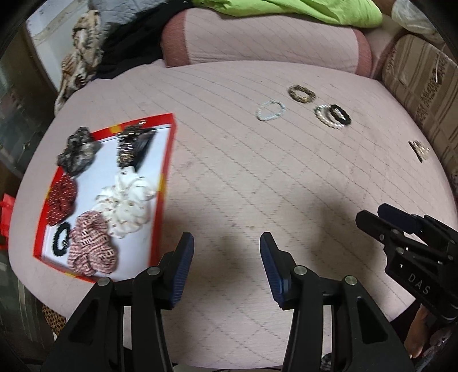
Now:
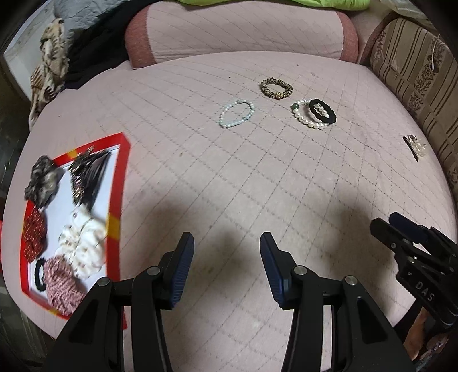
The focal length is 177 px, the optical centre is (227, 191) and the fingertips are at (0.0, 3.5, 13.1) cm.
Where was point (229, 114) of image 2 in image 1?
[265, 110]
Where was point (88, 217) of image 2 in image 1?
[138, 175]
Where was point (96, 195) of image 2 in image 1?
[142, 163]
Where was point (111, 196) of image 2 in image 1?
[162, 161]
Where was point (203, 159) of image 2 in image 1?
[245, 142]
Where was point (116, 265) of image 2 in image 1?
[159, 225]
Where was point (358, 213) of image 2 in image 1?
[371, 195]
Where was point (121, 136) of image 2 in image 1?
[171, 116]
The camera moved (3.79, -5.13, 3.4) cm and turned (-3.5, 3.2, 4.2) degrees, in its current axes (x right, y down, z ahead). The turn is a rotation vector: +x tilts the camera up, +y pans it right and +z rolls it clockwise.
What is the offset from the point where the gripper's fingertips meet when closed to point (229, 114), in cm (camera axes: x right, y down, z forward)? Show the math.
In image 1: (265, 110)
Lens distortion: too large to triangulate
Depth ≈ 25.7 cm
Right of the camera ≈ 0.3 cm
Down from the camera ≈ -12.0 cm
From the fingertips = (right, down, depth) - fingertips = (0.3, -12.0, 25.7) - (0.0, 3.5, 13.1) = (0.3, -15.5, 12.6) cm
Between the fingers? no
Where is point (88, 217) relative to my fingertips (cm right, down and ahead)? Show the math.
In image 1: (138, 175)
Lens distortion: too large to triangulate
Depth ≈ 15.1 cm
Right of the camera ≈ -15.6 cm
Down from the camera ≈ 2.9 cm
From the fingertips = (right, down, depth) - fingertips = (-15.6, 2.9, 15.1) - (0.0, 3.5, 13.1) = (-15.6, -0.6, 2.0) cm
Between the fingers? no
